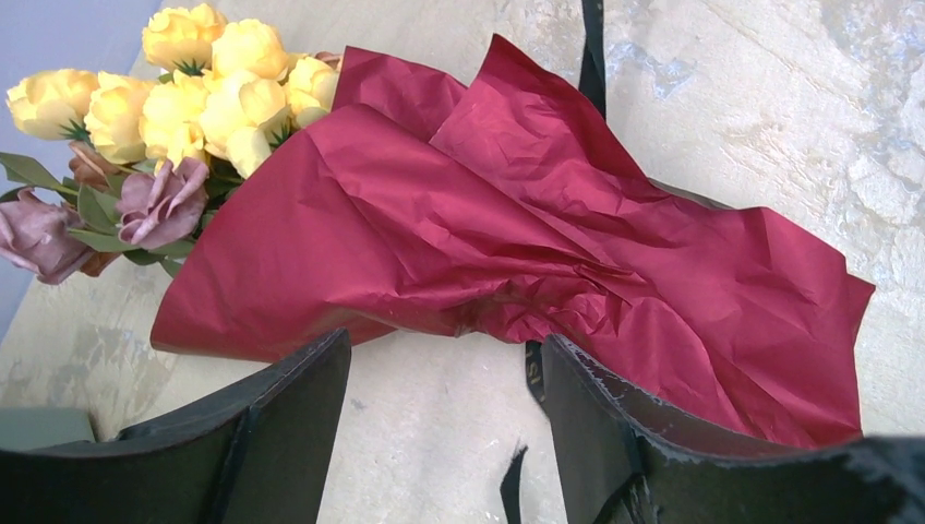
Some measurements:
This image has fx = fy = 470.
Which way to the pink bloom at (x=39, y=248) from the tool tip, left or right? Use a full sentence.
For alignment with the pink bloom at (x=39, y=248), the direction of travel is left.
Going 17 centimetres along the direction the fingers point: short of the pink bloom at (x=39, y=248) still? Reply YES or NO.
NO
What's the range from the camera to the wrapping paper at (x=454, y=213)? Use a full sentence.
In camera coordinates, the wrapping paper has a depth of 23.7 centimetres.
